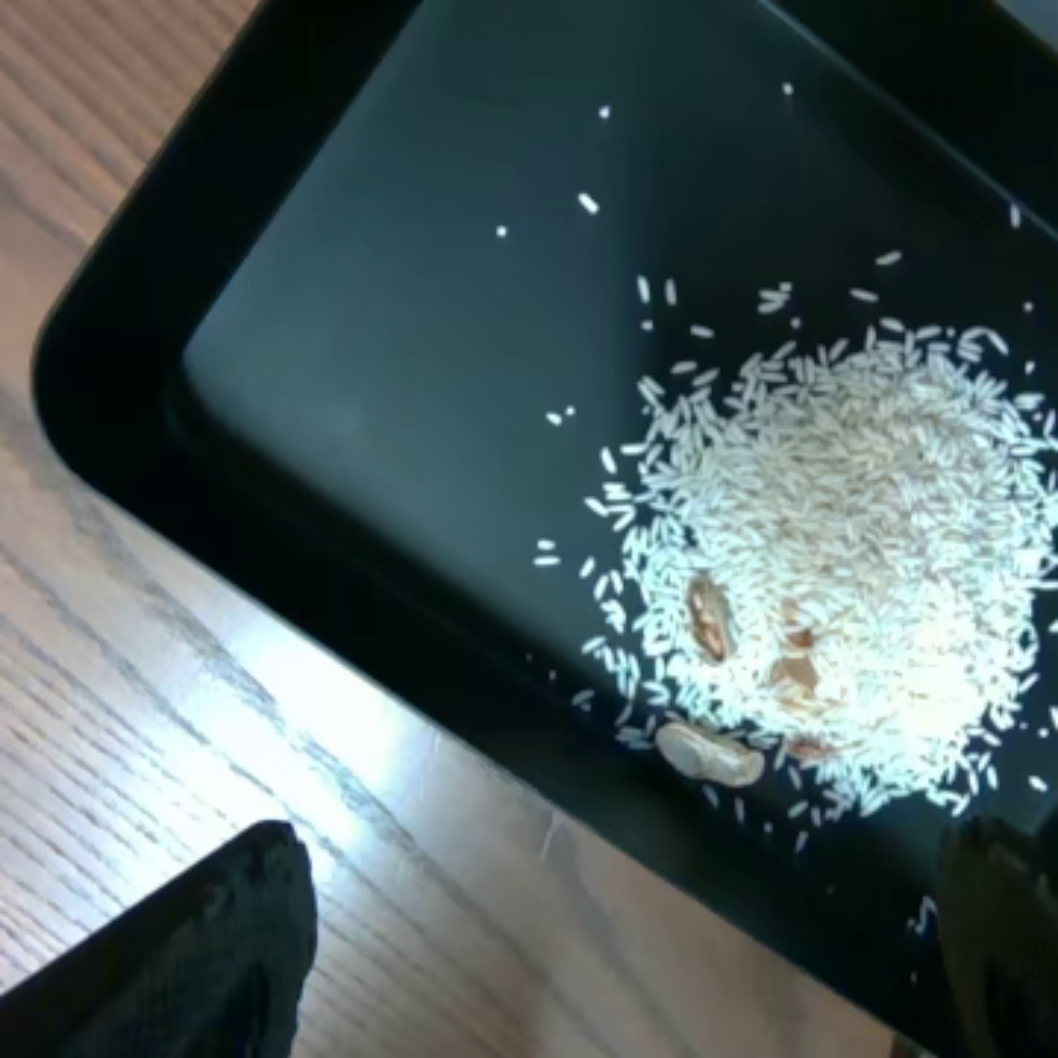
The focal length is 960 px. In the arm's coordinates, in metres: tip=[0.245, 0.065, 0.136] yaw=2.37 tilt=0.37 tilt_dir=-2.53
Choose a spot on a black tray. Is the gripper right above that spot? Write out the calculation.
Black tray: pixel (312, 354)
Spot straight below the gripper: (573, 611)
Error right in the image: about -0.062 m
Error up in the image: about 0.062 m
Image right, in the arm's axes = (cos(yaw), sin(yaw)) = (cos(2.37), sin(2.37)) = (-0.717, 0.697)
Image up, in the arm's axes = (-sin(yaw), cos(yaw)) = (-0.697, -0.717)
Move = error right * image right + error up * image up = -0.062 * (-0.717, 0.697) + 0.062 * (-0.697, -0.717) = (0.001, -0.088) m
Target = tip + move = (0.245, 0.065) + (0.001, -0.088) = (0.246, -0.023) m
Length of the move = sqrt(0.001^2 + (-0.088)^2) = 0.088 m
Lined up (within 0.02 m)? 0.088 >= 0.02, so no
